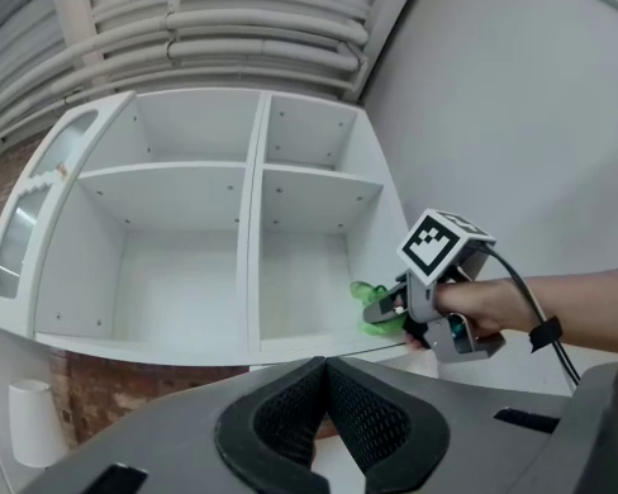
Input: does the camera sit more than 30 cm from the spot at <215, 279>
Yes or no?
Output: yes
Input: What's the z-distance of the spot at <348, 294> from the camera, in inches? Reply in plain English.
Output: From the lens, the spot at <348, 294> is about 21.0 in away.
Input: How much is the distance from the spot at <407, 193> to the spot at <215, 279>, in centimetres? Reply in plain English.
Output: In the real scene, the spot at <407, 193> and the spot at <215, 279> are separated by 83.2 cm, point to point.
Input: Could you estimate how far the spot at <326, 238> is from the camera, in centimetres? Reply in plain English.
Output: Seen from the camera, the spot at <326, 238> lies at a depth of 58.8 cm.
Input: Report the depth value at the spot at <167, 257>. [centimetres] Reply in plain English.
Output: The spot at <167, 257> appears at a camera distance of 46.3 cm.
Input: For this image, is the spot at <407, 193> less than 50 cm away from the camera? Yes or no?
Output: no
